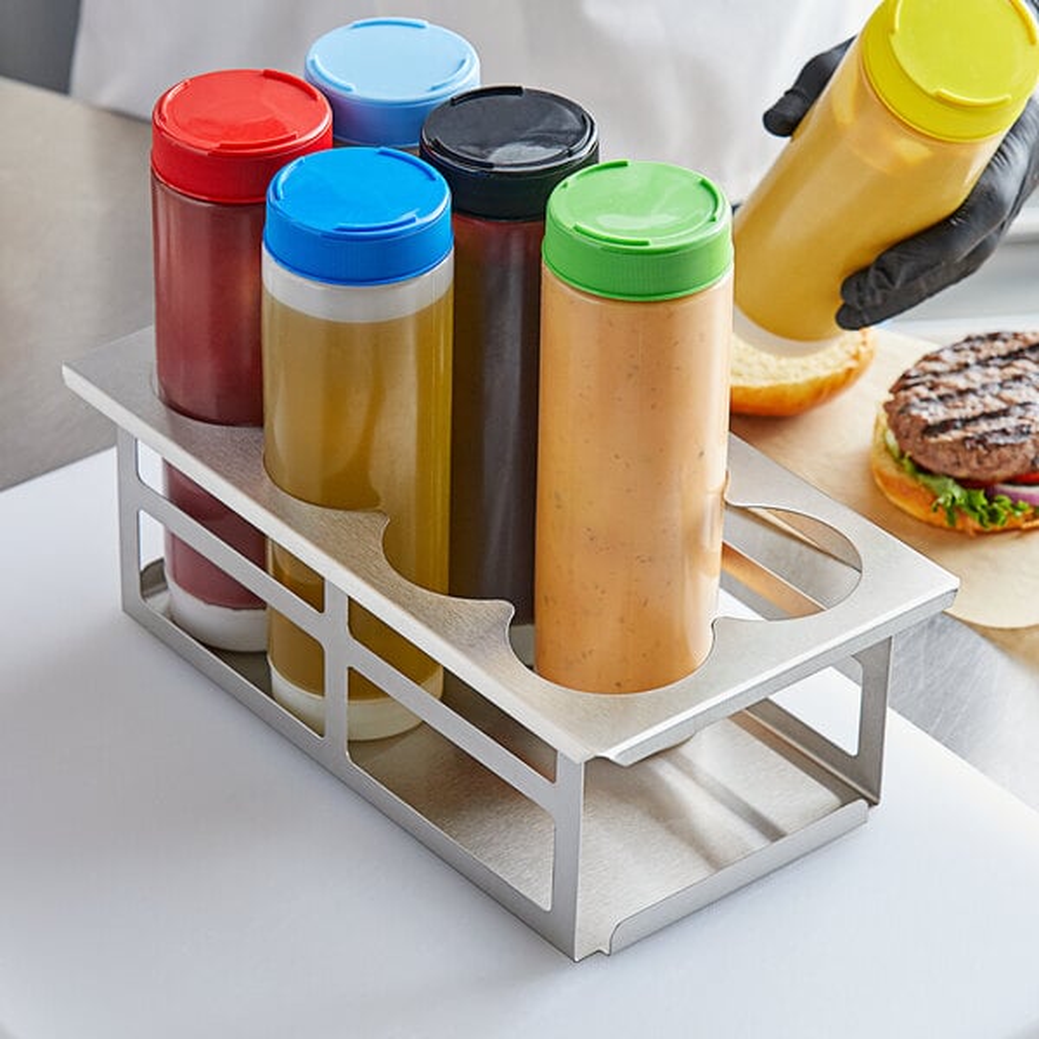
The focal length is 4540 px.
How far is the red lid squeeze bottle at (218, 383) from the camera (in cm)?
179.4
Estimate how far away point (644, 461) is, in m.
1.72
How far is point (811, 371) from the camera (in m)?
2.24
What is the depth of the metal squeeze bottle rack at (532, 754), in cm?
182.4
